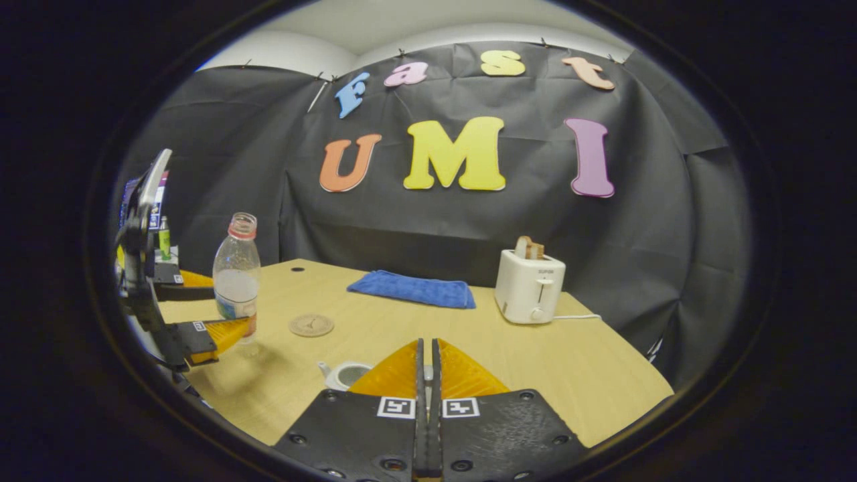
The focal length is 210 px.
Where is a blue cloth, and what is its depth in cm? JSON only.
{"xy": [410, 289], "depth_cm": 58.7}
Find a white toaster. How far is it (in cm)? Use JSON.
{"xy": [530, 287], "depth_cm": 40.6}
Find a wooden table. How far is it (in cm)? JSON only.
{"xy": [536, 375], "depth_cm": 24.0}
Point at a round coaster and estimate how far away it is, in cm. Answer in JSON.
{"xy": [311, 325], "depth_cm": 34.9}
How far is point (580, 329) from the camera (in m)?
0.368
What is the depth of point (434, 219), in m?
0.703
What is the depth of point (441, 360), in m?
0.108
